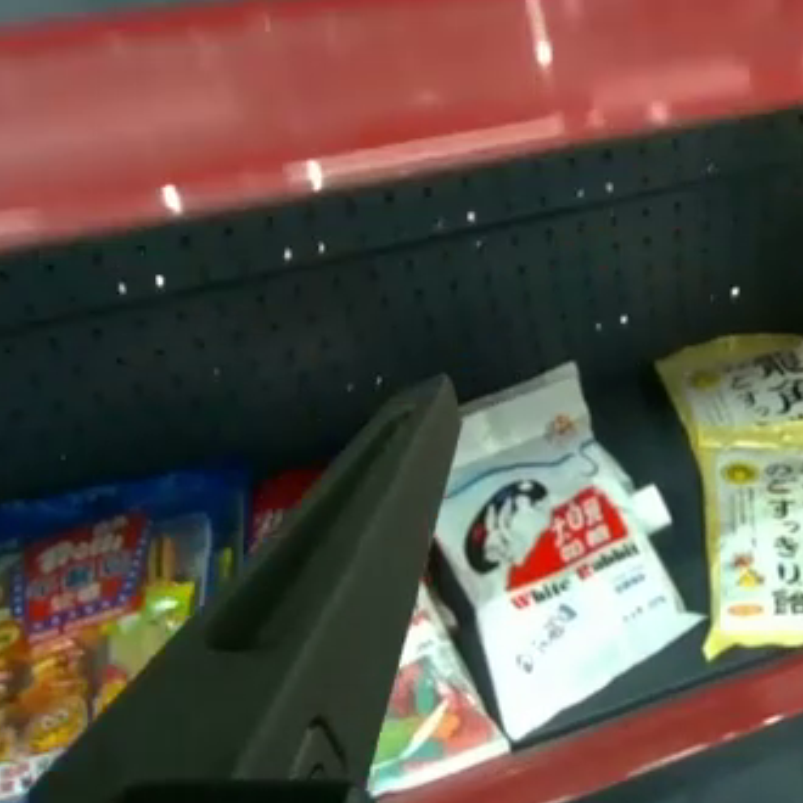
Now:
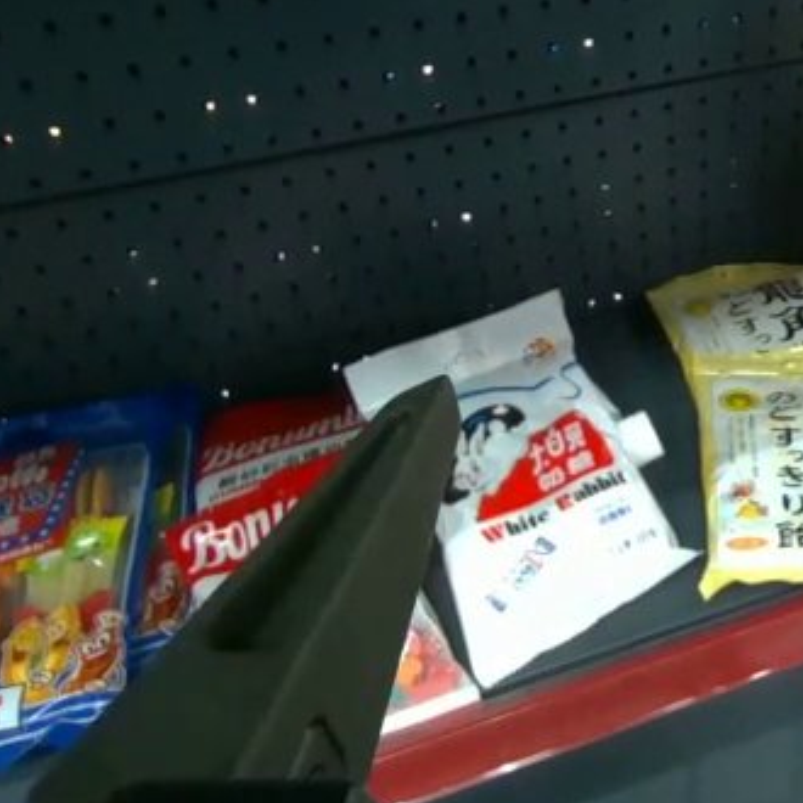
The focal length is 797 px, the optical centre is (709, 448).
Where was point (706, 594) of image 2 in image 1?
[709, 656]
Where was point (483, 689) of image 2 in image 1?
[512, 742]
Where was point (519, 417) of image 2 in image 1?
[542, 492]
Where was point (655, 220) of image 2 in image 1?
[664, 301]
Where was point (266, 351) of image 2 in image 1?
[310, 424]
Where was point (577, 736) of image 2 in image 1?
[595, 782]
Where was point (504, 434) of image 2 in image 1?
[530, 508]
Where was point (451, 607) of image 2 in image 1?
[483, 667]
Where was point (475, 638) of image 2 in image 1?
[505, 696]
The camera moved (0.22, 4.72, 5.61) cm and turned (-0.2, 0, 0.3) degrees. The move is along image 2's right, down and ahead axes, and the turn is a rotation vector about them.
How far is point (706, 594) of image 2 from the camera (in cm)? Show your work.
Same point in image 1: (709, 656)
Lens distortion: small
Without the rotation = (709, 656) rotated by (0.2, 0, -0.3) degrees = (710, 653)
Shift in y = 653 - 594 = 59 px
Pixels from centre = 653 - 448 = 205 px
Depth = (focal length * move down - pixels from centre * move ahead) / shift = (797 * 4.72 - 205 * 5.61) / 59 = (3761.84 - 1150.05) / 59 = 2611.79 / 59 = 44.3 cm
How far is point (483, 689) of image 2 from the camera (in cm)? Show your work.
Same point in image 1: (512, 742)
Lens distortion: small
Without the rotation = (512, 742) rotated by (0.2, 0, -0.3) degrees = (514, 740)
Shift in y = 740 - 689 = 51 px
Pixels from centre = 740 - 448 = 292 px
Depth = (focal length * move down - pixels from centre * move ahead) / shift = (797 * 4.72 - 292 * 5.61) / 51 = (3761.84 - 1638.12) / 51 = 2123.72 / 51 = 41.6 cm
